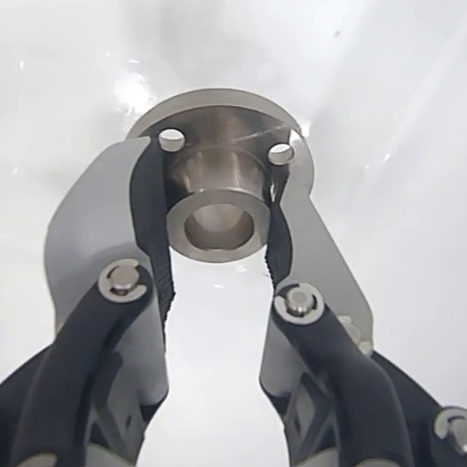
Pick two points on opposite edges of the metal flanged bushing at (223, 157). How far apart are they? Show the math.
True span ≈ 5.1 cm
Endpoints: (199, 91), (258, 250)
Apparent span = √((258 - 199)² + (250 - 91)²) = 170 px
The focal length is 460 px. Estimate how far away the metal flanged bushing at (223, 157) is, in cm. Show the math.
Distance = focal length × true span / apparent span = 460 × 5.1 / 170 = 13.8 cm
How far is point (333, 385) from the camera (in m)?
0.076
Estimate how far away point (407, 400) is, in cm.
8.0
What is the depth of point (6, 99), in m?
0.176
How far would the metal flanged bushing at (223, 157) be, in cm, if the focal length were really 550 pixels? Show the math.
Distance = focal length × true span / apparent span = 550 × 5.1 / 170 = 16.5 cm
